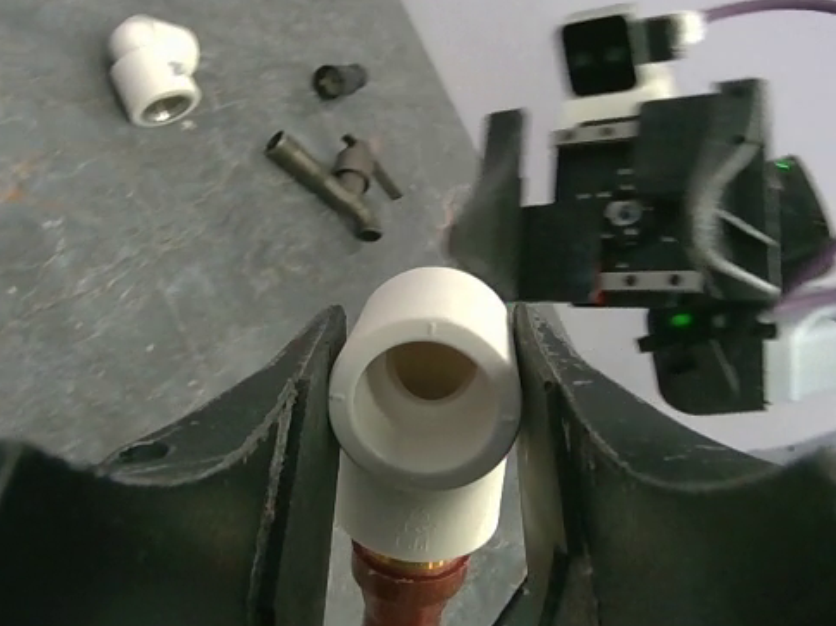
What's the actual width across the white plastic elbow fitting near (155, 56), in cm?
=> 4.4cm wide.
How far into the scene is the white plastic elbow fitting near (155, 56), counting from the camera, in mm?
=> Maybe 354mm.
